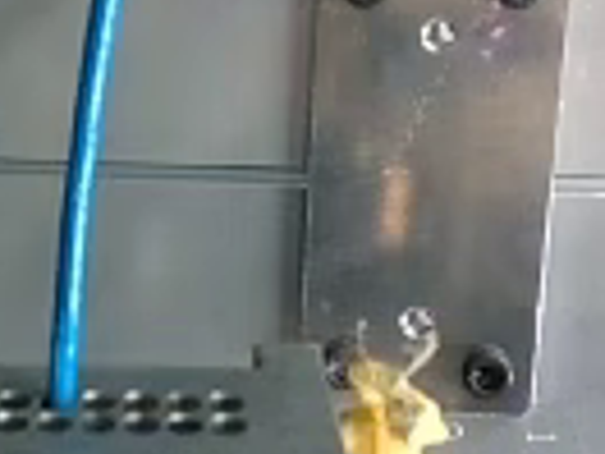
1. What's the range from the camera to the spot at pixel (520,304) (centimeters)? Just the number.
32.2
2. Report the depth value at the spot at pixel (272,103). Measure in centimeters. Just the number.
32.5
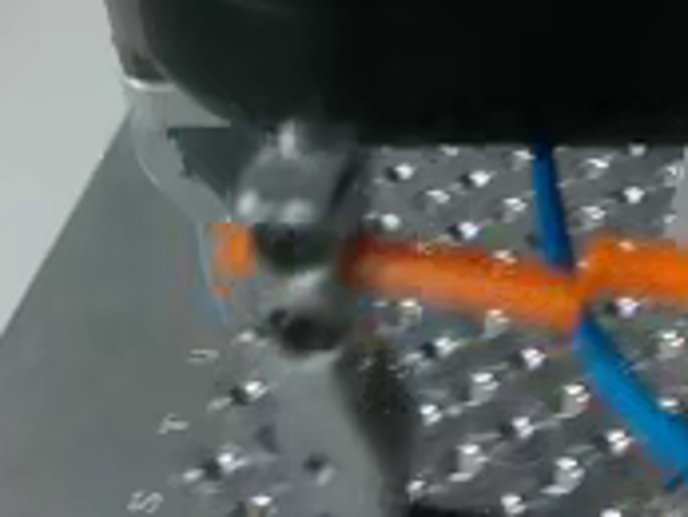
3. What's the range from the camera to the spot at pixel (29,403) (centimeters)? Just the number.
27.8
4. Report the depth value at the spot at pixel (236,491). Measure in centimeters. Just the number.
25.6
